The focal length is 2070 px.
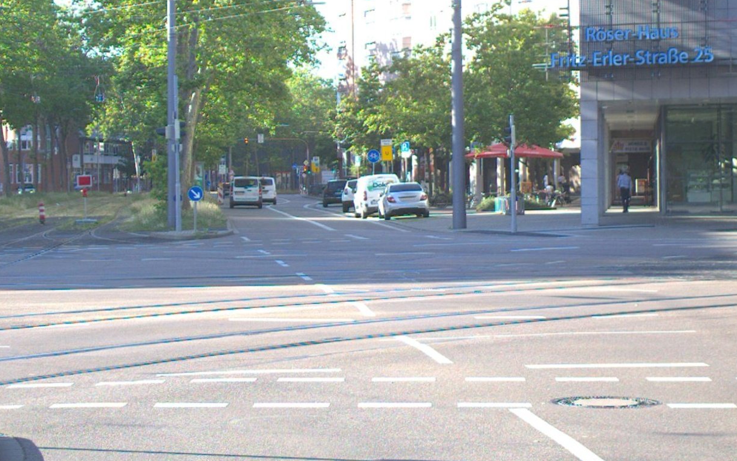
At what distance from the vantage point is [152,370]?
57.4ft

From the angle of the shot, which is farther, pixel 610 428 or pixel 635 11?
pixel 635 11

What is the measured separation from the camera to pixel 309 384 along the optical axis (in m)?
15.8

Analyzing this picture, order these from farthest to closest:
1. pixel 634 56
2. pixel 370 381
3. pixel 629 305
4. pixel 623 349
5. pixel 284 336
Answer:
pixel 634 56, pixel 629 305, pixel 284 336, pixel 623 349, pixel 370 381

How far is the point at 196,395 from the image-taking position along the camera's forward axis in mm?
15015

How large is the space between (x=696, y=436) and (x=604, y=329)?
837 centimetres

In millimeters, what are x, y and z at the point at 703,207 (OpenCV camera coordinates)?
(11105, -758, 68704)

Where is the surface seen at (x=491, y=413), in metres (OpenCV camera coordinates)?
(0.83, 1.22, 13.98)

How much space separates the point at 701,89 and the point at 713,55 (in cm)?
183

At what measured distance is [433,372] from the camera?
1675cm

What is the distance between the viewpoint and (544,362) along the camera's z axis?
1754 centimetres

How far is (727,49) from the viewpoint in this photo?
202 feet

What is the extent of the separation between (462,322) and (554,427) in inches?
381

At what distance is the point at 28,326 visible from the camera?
23.0 meters

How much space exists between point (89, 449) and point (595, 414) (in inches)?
143

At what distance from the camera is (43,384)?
644 inches

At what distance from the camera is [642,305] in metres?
25.2

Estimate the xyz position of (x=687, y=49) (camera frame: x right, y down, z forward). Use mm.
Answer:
(9569, -5396, 62193)

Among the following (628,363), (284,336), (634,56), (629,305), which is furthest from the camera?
(634,56)

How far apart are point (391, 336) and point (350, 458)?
9.39m

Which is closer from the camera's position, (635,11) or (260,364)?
(260,364)

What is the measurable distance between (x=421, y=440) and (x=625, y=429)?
149 centimetres

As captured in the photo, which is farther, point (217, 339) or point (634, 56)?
point (634, 56)
